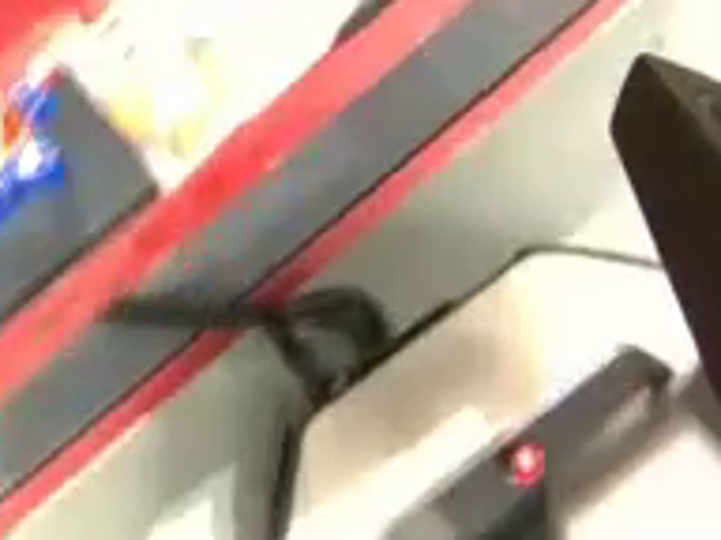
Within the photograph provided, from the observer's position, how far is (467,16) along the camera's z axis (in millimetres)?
1185

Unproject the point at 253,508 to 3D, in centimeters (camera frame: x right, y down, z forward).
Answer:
(-10.0, 21.3, 113.2)

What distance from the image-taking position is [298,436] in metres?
1.013

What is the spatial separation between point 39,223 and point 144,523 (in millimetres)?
524

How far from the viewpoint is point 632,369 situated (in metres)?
1.051

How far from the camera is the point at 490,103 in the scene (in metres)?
1.188

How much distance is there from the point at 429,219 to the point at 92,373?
377 mm

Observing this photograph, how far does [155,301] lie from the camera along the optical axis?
3.450 feet

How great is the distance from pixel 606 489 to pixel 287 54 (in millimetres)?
387

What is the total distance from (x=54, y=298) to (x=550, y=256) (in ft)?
1.681

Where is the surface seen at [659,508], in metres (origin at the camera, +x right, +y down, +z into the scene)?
(0.074, 0.062, 0.358)

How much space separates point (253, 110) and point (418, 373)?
400 millimetres

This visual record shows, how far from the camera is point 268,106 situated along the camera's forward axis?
27.04 inches

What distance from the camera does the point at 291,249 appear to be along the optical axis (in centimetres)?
110.0

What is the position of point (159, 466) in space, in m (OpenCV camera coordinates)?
(-0.181, 0.178, 1.111)

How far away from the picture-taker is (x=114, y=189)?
65.3 centimetres

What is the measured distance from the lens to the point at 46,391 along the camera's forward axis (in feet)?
3.347
